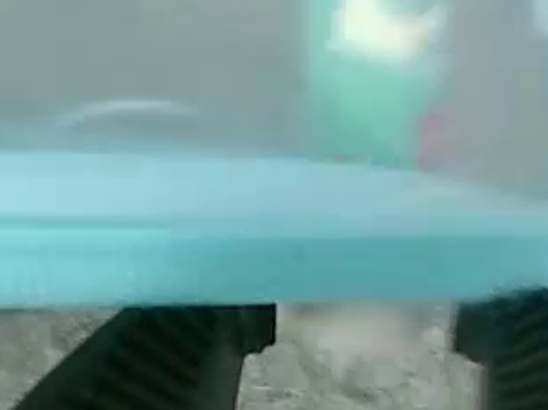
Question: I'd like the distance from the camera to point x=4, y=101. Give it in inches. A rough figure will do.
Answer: Around 6 inches.

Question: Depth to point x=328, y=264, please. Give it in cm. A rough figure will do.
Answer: Roughly 10 centimetres from the viewpoint.

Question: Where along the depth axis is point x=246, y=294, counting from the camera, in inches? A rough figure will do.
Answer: About 4 inches from the camera.

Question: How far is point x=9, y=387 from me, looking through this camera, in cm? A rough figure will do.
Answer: Around 23 centimetres.

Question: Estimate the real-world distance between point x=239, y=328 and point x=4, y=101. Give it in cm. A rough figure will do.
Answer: It's about 8 centimetres.

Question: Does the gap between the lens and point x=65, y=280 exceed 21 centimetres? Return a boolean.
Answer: false

